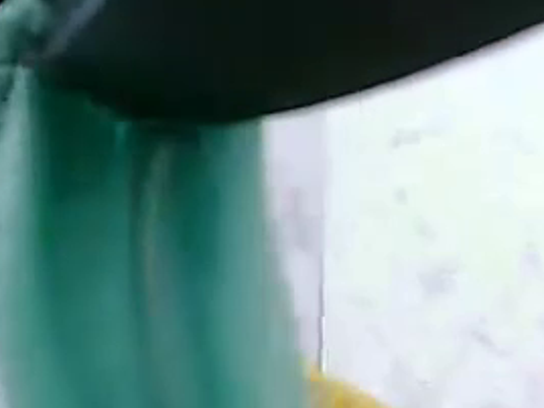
1. Depth of pixel [435, 374] from the viewer? Report lengths in cm. No need to be exact.
34
2. Depth estimate for pixel [504, 165], please. Report lengths in cm. No need to be exact.
44
3. How far into the scene is pixel [419, 388], counting from the camera? Report lengths in cm. No need to be exact.
33
4. Tell me how far into the scene pixel [402, 262] sits, measured from the camera. Report lengths in cm. No need to be exact.
39
5. Depth of pixel [457, 110] from the viewer? Report lengths in cm. No need to be exact.
48
6. the camera and pixel [437, 88] less than 21 centimetres apart?
No.
7. What distance is pixel [542, 153] from the camera at? Report lengths in cm. No need to be exact.
44
8. Straight-line distance, pixel [457, 110] to pixel [542, 153]? Report lengths in cm. No need to be exact.
6
